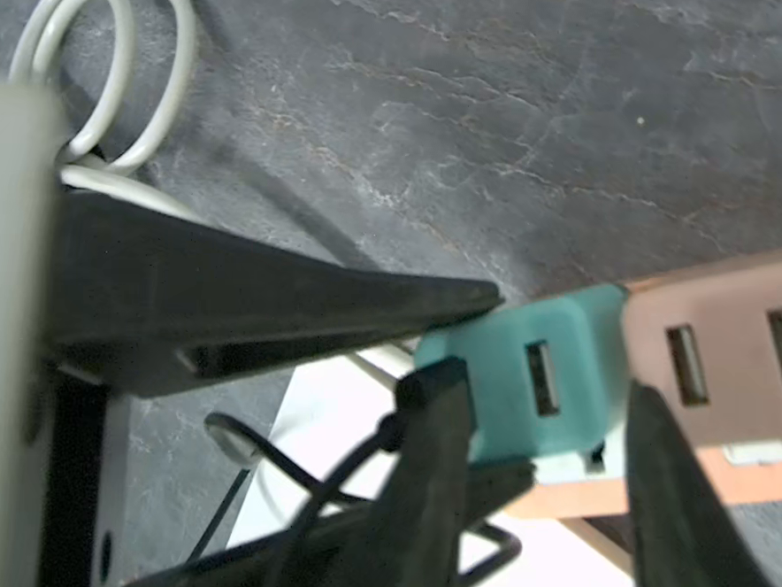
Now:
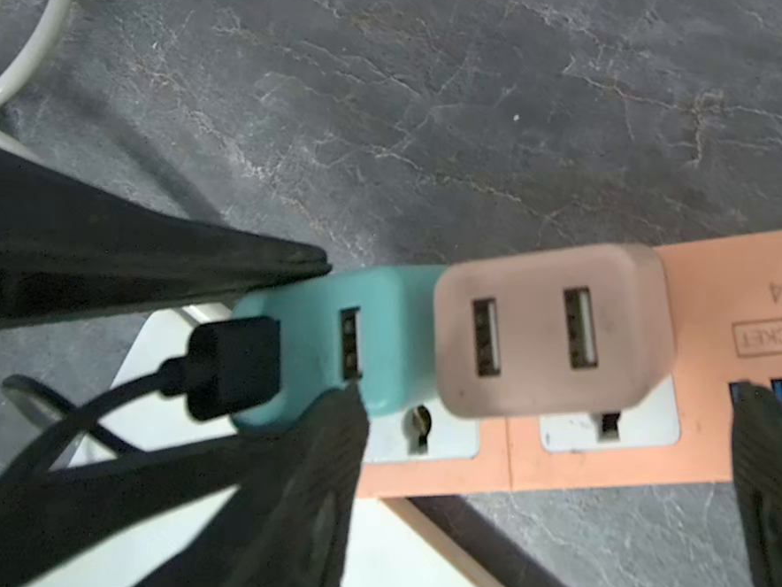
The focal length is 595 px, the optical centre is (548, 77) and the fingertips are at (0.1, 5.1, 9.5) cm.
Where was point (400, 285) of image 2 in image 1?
[583, 316]
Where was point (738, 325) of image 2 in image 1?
out of view
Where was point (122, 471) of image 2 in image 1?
[371, 532]
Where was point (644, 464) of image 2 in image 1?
out of view
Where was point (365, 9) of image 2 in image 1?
[472, 29]
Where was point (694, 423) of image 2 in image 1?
out of view
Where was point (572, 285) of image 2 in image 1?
[775, 307]
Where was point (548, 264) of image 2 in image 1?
[743, 285]
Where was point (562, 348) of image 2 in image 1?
[773, 372]
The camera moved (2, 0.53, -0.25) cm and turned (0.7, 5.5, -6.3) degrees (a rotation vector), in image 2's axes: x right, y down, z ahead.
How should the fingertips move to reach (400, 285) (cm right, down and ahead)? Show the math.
In image 1: (583, 316)
Lens distortion: small
Without the rotation = (583, 316) rotated by (-0.7, -5.5, 6.3) degrees = (499, 324)
Disparity in x = 499 - 400 = 99 px
Pixels from centre = 499 - 548 = -49 px
Depth = (focal length * move right - pixels from centre * move ahead) / disparity = (595 * 2 - (-49) * (-0.25)) / 99 = (1190 - 12.25) / 99 = 1177.75 / 99 = 11.9 cm
Right of the camera ~ -3.0 cm
Down from the camera ~ 3.9 cm
From the fingertips = (right, down, depth) - fingertips = (-3.0, 3.9, 11.9) - (0.1, 5.1, 9.5) = (-3.1, -1.2, 2.4) cm
Between the fingers? no
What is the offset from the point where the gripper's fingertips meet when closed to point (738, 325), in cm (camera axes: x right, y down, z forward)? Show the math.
In image 1: out of view, so can't triangulate
Estimated depth ~ 14.2 cm
Right of the camera ~ 4.5 cm
Down from the camera ~ 5.5 cm
From the fingertips = (right, down, depth) - fingertips = (4.5, 5.5, 14.2) - (0.1, 5.1, 9.5) = (4.4, 0.4, 4.7) cm
Between the fingers? no
